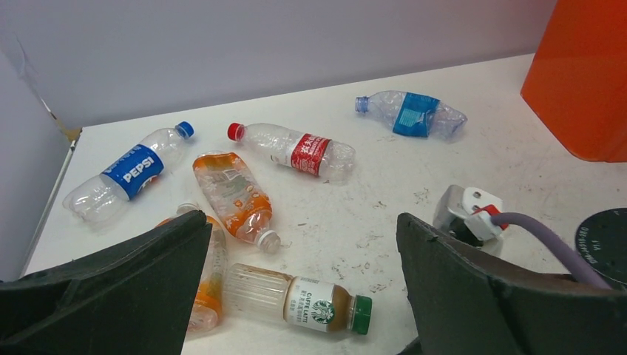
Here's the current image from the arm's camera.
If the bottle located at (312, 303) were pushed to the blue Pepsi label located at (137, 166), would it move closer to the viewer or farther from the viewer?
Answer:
farther
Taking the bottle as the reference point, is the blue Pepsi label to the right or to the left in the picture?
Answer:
left
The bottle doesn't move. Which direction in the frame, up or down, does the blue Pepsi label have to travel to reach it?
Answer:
down
